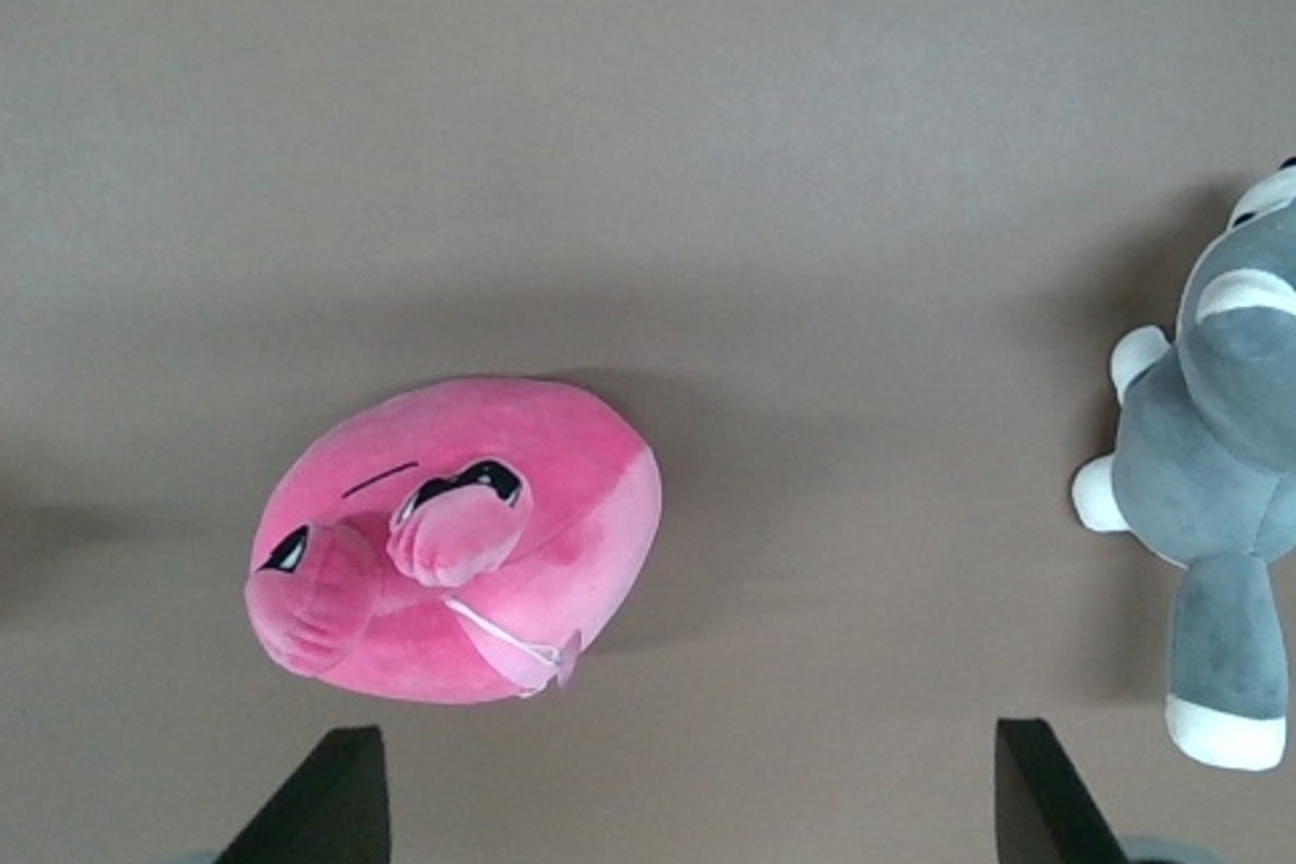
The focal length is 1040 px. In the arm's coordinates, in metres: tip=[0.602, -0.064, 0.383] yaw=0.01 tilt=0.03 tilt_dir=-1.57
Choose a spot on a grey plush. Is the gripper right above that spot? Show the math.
Grey plush: at (1289, 444)
Spot straight below the gripper: (733, 371)
Error right in the picture ≈ 0.233 m
Error up in the picture ≈ -0.013 m
Picture right, in the arm's axes = (cos(yaw), sin(yaw)) = (cos(0.01), sin(0.01)) = (1.000, 0.010)
Picture up, in the arm's axes = (-sin(yaw), cos(yaw)) = (-0.010, 1.000)
Move = error right × picture right + error up × picture up = 0.233 × (1.000, 0.010) + (-0.013) × (-0.010, 1.000) = (0.233, -0.011) m
Goal = tip + move = (0.602, -0.064) + (0.233, -0.011) = (0.835, -0.075) m
Length of the move = √(0.233² + (-0.011)²) = 0.233 m
Lined up (within 0.02 m)? 0.233 ≥ 0.02, so no
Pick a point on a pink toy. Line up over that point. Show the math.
Pink toy: at (465, 545)
Spot straight below the gripper: (733, 371)
Error right in the picture ≈ -0.092 m
Error up in the picture ≈ -0.032 m
Picture right, in the arm's axes = (cos(yaw), sin(yaw)) = (cos(0.01), sin(0.01)) = (1.000, 0.010)
Picture up, in the arm's axes = (-sin(yaw), cos(yaw)) = (-0.010, 1.000)
Move = error right × picture right + error up × picture up = -0.092 × (1.000, 0.010) + (-0.032) × (-0.010, 1.000) = (-0.092, -0.033) m
Goal = tip + move = (0.602, -0.064) + (-0.092, -0.033) = (0.510, -0.097) m
Length of the move = √((-0.092)² + (-0.033)²) = 0.098 m
Lined up before the move (within 0.02 m)? 0.098 ≥ 0.02, so no
